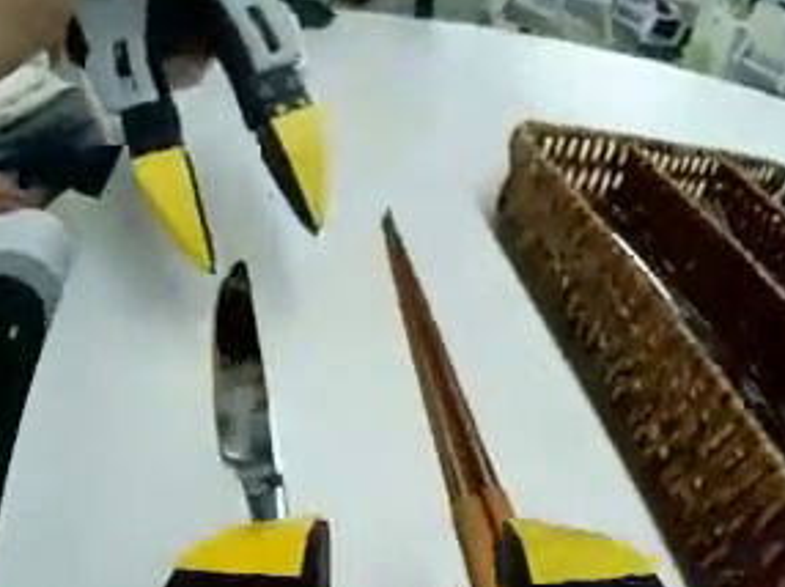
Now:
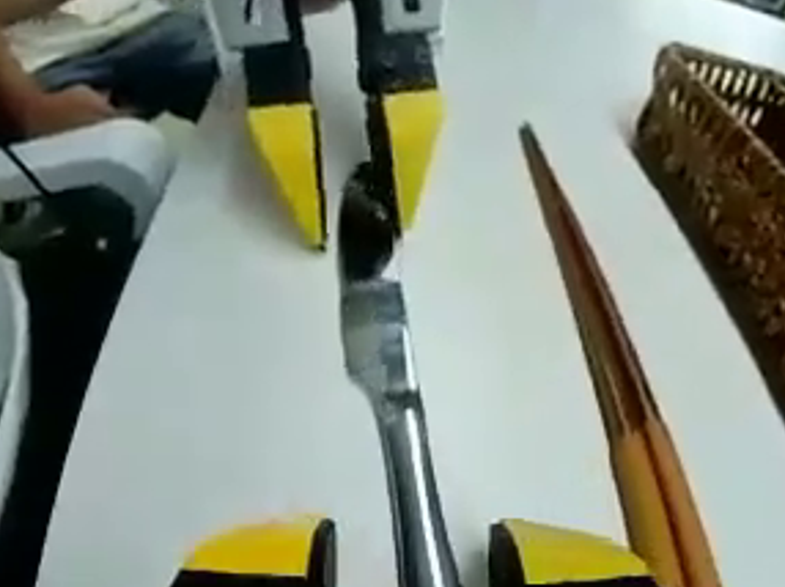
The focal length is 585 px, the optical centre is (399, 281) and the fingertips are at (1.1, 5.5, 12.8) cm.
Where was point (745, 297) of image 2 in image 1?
[591, 363]
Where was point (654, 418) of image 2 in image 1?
[492, 483]
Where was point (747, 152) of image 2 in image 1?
[588, 228]
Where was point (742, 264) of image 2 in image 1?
[588, 333]
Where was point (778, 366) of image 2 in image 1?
[624, 424]
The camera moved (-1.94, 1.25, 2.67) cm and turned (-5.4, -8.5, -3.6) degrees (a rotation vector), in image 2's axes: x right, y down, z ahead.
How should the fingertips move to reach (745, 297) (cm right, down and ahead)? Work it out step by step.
Same point in image 1: (591, 363)
Lens distortion: too large to triangulate
Depth by eye: about 19.9 cm
Right of the camera: about 13.4 cm
Down from the camera: about 0.6 cm
From the fingertips = (right, down, depth) - fingertips = (13.4, 0.6, 19.9) - (1.1, 5.5, 12.8) = (12.3, -4.9, 7.1) cm
Would closing now pinch that exact spot? no
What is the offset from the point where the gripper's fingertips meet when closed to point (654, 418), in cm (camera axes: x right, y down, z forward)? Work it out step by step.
Same point in image 1: (492, 483)
Lens distortion: too large to triangulate
Depth by eye: about 15.5 cm
Right of the camera: about 7.4 cm
Down from the camera: about 4.0 cm
From the fingertips = (right, down, depth) - fingertips = (7.4, 4.0, 15.5) - (1.1, 5.5, 12.8) = (6.3, -1.5, 2.7) cm
Would closing now pinch that exact spot? no
